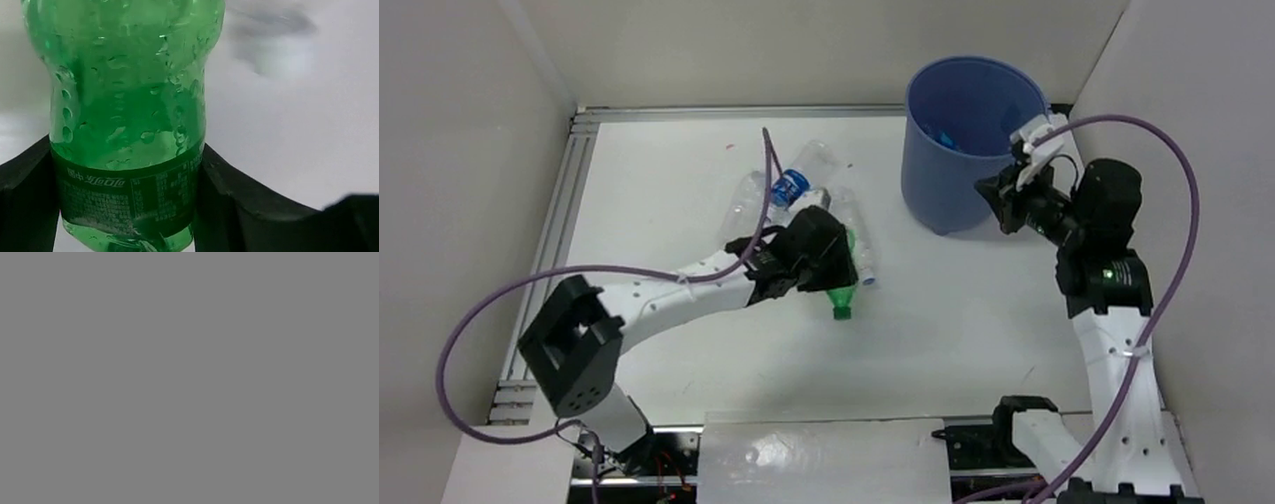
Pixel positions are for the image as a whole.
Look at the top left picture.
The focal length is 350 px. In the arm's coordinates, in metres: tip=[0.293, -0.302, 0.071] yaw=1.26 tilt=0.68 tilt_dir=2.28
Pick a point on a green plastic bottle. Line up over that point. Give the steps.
Green plastic bottle: pixel (123, 74)
Spot straight below the gripper: (126, 142)
Offset right in the image ≈ -0.016 m
Offset up in the image ≈ 0.040 m
Image right, in the arm's axes = (cos(yaw), sin(yaw)) = (cos(1.26), sin(1.26)) = (0.306, 0.952)
Image up, in the arm's axes = (-sin(yaw), cos(yaw)) = (-0.952, 0.306)
Move = offset right × image right + offset up × image up = -0.016 × (0.306, 0.952) + 0.040 × (-0.952, 0.306) = (-0.043, -0.003) m
Goal = tip + move = (0.293, -0.302) + (-0.043, -0.003) = (0.250, -0.305) m
Distance to move = √((-0.043)² + (-0.003)²) = 0.043 m
Lined up before moving (within 0.02 m)? 0.043 ≥ 0.02, so no
